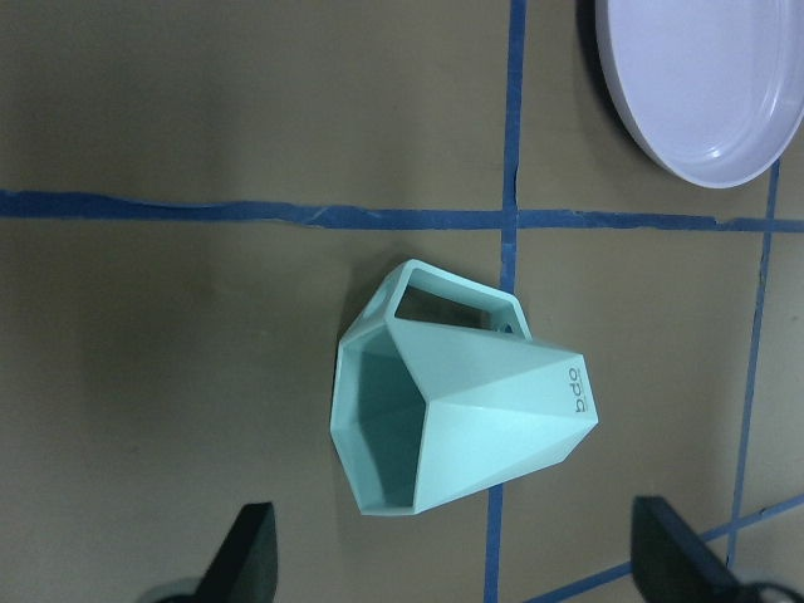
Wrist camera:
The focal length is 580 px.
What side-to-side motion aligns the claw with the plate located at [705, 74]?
Roughly 17.5 centimetres right.
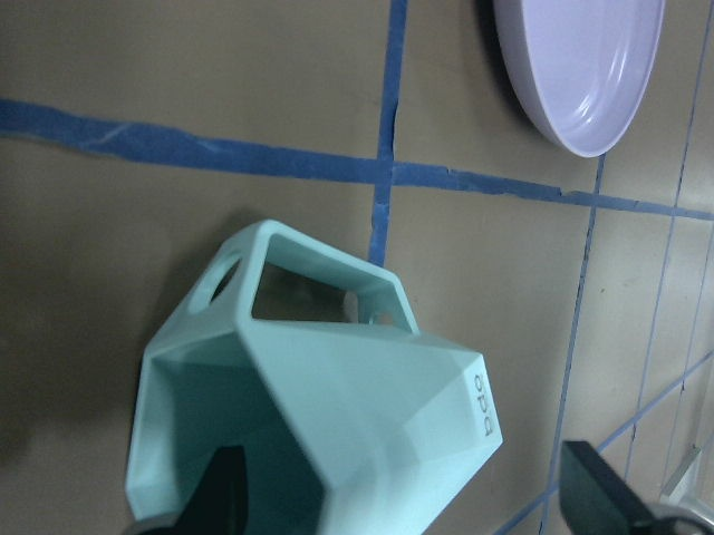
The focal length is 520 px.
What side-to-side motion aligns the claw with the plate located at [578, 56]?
Roughly 11.8 centimetres right.
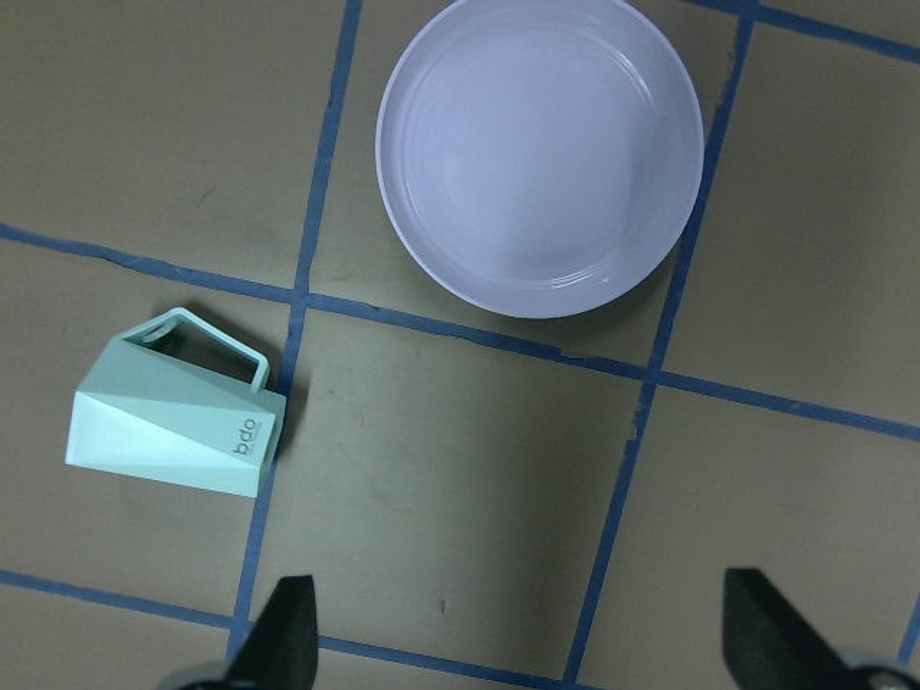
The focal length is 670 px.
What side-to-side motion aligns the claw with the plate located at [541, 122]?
Roughly 3.4 centimetres right.
